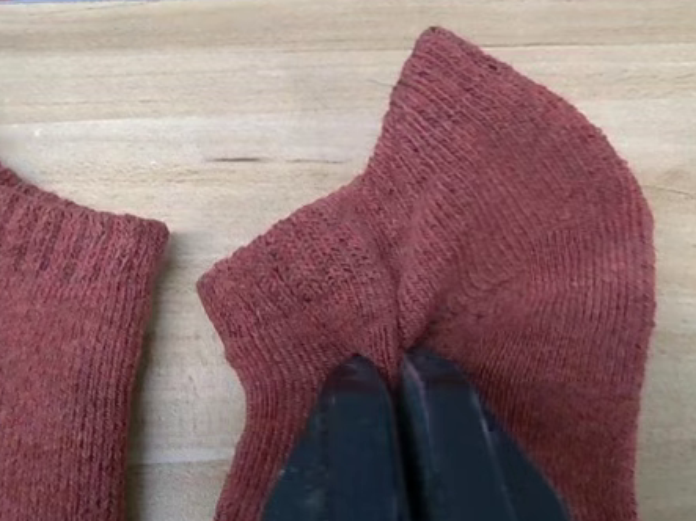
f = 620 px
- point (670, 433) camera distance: 0.114 m.
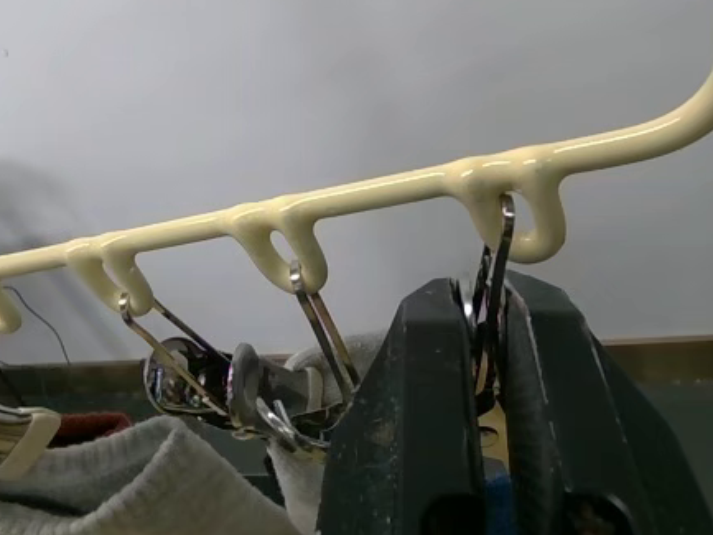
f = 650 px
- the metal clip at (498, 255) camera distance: 0.102 m.
